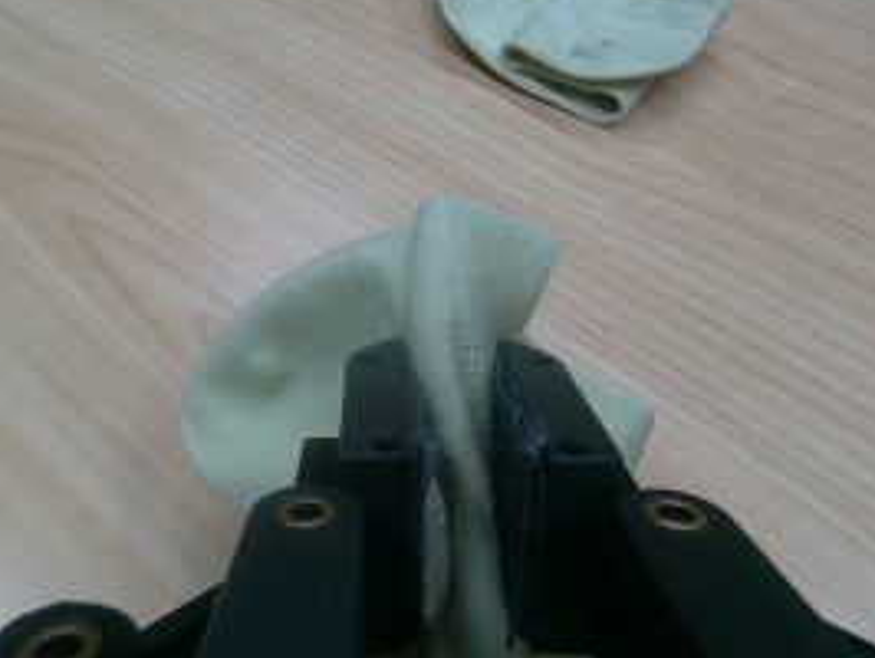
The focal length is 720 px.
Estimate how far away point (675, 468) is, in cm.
15.5
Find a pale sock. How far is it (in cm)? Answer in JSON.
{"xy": [472, 307], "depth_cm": 10.7}
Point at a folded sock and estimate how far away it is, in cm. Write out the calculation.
Position in the image: (583, 27)
Endpoints: (472, 50), (699, 50)
Size in the image = 699 - 472 = 227 px
Physical size ≈ 6.6 cm
Distance = focal length × physical size / size in the image = 720 × 6.6 / 227 = 20.9 cm
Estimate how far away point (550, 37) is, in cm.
21.5
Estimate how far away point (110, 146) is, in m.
0.202
